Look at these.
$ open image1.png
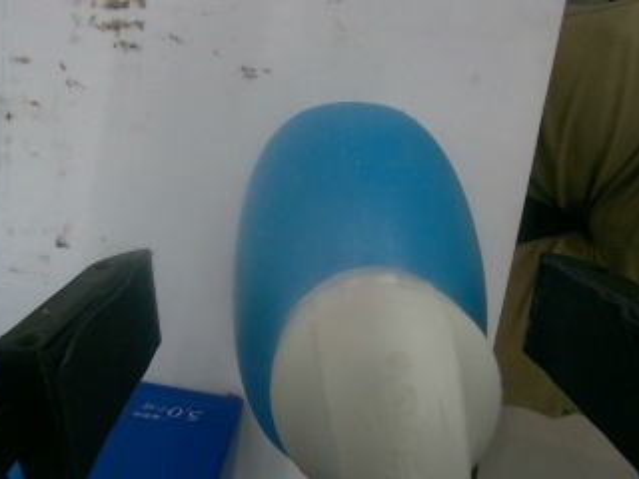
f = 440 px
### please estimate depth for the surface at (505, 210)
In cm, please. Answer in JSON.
{"answer_cm": 25.1}

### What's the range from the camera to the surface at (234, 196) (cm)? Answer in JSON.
{"answer_cm": 24.4}

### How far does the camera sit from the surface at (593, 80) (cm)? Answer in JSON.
{"answer_cm": 35.3}

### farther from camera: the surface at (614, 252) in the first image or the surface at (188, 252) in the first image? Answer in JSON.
{"answer": "surface at (614, 252) in the first image"}

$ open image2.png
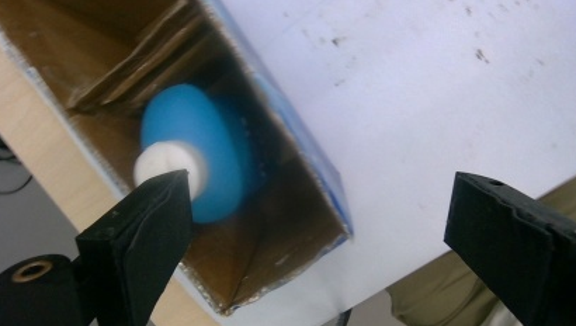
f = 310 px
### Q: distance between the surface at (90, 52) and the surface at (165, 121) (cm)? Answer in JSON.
{"answer_cm": 12.0}

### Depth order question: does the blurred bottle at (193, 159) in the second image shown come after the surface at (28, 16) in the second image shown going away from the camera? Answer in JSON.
{"answer": false}

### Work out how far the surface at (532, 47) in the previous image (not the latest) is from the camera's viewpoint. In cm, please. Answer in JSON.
{"answer_cm": 24.1}

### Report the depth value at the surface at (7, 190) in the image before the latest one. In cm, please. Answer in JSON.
{"answer_cm": 23.8}

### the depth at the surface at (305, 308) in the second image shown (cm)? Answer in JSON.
{"answer_cm": 35.9}

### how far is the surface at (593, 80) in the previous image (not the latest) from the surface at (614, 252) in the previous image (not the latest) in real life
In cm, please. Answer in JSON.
{"answer_cm": 15.0}

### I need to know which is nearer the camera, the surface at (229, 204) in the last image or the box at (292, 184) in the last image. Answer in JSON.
{"answer": "surface at (229, 204) in the last image"}

